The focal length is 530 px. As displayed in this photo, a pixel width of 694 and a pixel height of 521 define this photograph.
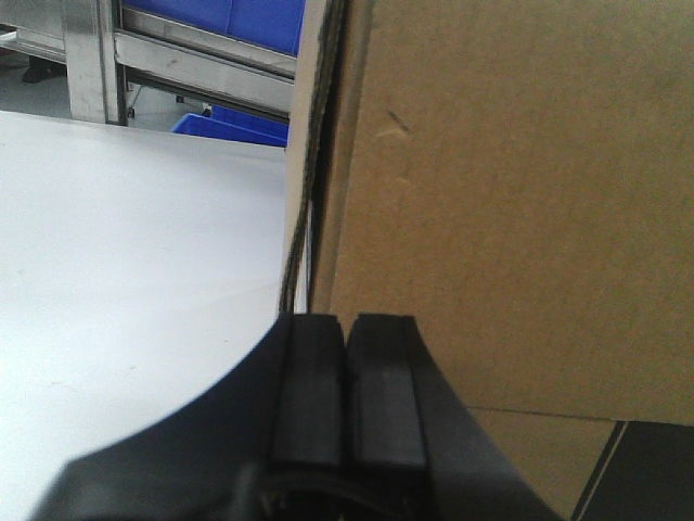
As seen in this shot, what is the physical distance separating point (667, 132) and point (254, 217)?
1.424 feet

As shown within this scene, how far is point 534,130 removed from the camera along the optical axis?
140 mm

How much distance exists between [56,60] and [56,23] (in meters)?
0.047

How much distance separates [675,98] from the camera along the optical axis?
13.9cm

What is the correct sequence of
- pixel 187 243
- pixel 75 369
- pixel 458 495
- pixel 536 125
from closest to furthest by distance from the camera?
pixel 458 495 → pixel 536 125 → pixel 75 369 → pixel 187 243

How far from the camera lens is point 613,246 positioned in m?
0.155

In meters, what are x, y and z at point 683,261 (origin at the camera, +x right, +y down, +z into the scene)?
(0.102, 0.007, 0.158)

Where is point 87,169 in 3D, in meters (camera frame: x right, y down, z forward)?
(-0.260, -0.071, 0.569)

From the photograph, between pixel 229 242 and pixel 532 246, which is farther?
pixel 229 242

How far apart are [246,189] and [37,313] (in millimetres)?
270

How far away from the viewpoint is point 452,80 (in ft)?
0.440

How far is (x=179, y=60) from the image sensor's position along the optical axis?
67.7 cm

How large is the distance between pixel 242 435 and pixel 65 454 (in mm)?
260

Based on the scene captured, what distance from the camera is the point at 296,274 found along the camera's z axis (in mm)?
168

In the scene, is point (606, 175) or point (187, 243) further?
point (187, 243)

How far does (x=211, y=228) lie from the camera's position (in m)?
0.508

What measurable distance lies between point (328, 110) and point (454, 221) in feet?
0.154

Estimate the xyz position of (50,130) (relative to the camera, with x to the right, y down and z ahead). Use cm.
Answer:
(-33.8, -12.7, 64.6)

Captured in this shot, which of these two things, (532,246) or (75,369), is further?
(75,369)

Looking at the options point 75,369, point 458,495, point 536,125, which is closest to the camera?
point 458,495

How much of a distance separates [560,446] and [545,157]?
0.336 feet

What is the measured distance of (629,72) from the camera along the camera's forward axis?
0.136m

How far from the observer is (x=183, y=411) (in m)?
0.075
